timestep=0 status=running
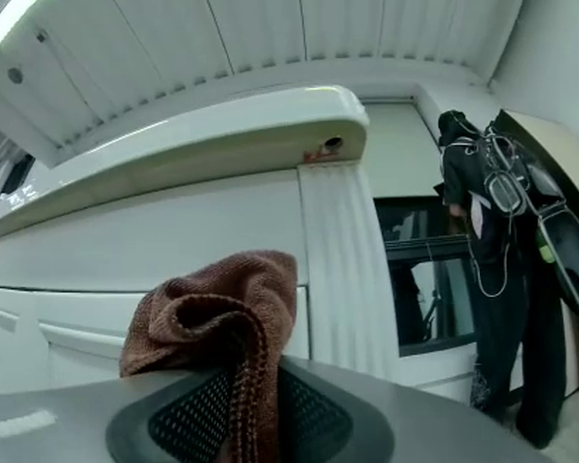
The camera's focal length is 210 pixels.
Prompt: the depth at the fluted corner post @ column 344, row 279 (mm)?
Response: 132

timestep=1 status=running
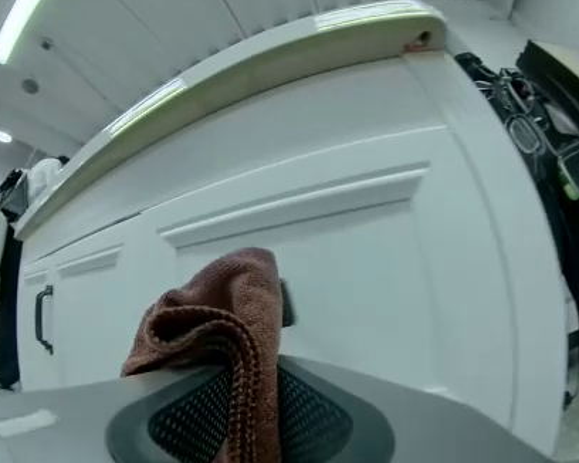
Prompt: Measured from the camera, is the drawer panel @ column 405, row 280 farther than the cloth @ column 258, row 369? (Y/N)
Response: Y.

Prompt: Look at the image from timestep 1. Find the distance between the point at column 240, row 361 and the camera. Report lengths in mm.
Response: 82

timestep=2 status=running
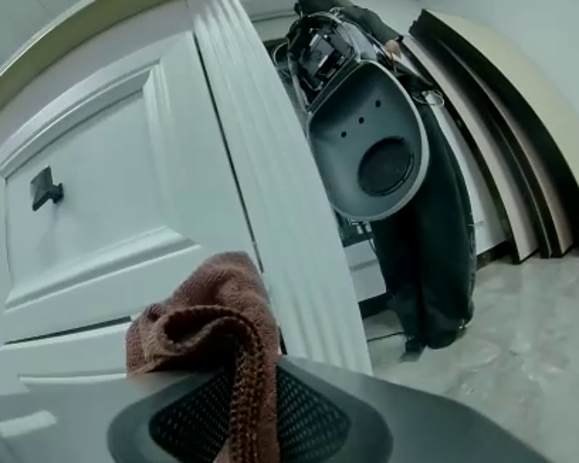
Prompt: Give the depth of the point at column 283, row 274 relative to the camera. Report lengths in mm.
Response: 125

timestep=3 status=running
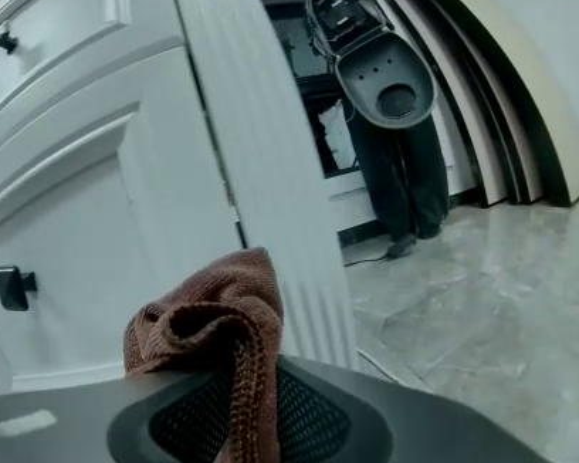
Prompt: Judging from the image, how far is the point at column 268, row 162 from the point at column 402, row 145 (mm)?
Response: 1045

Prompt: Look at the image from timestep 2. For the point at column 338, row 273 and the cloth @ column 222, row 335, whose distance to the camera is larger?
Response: point at column 338, row 273

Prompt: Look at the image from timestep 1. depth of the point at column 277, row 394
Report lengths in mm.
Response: 87

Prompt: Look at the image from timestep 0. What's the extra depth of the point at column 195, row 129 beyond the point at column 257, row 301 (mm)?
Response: 53

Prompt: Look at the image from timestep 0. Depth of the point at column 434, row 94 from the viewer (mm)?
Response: 1650

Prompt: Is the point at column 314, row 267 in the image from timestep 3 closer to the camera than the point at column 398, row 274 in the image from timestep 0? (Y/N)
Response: Y.

